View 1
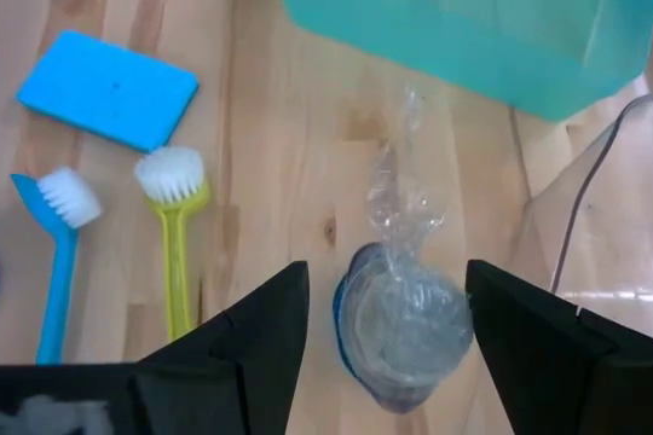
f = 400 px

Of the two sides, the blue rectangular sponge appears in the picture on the left.
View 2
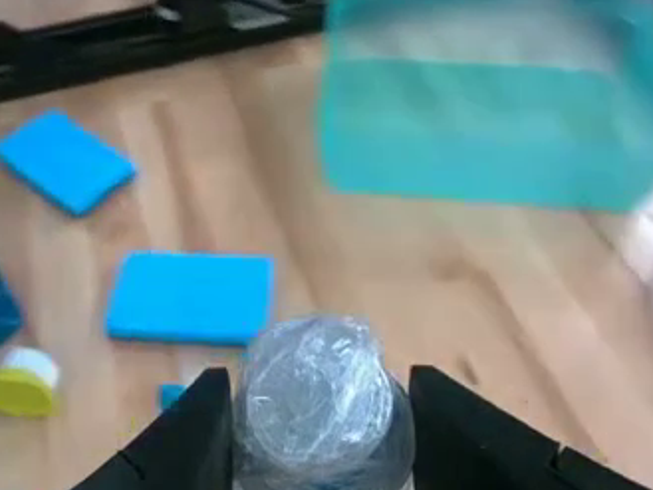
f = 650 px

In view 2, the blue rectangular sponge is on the left.
